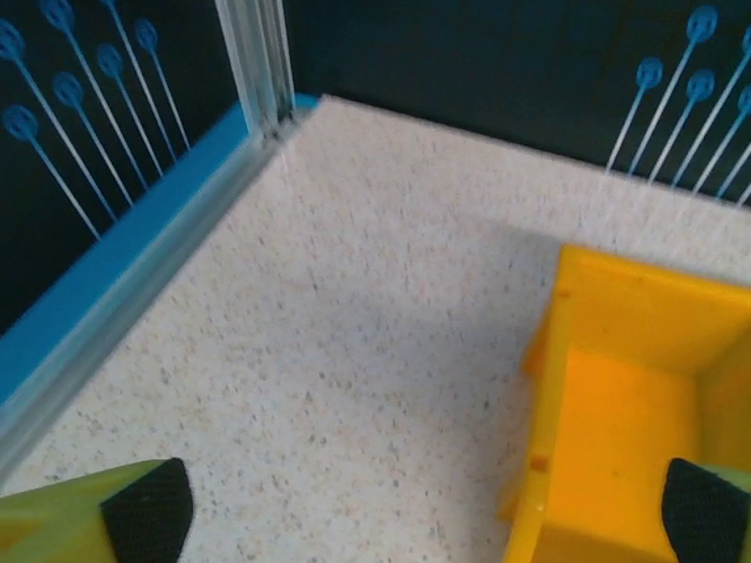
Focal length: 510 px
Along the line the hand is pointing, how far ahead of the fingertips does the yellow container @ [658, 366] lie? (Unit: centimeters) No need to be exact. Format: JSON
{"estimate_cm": 20}
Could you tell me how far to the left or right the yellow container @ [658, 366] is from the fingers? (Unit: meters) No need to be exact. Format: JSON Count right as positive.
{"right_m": 0.14}
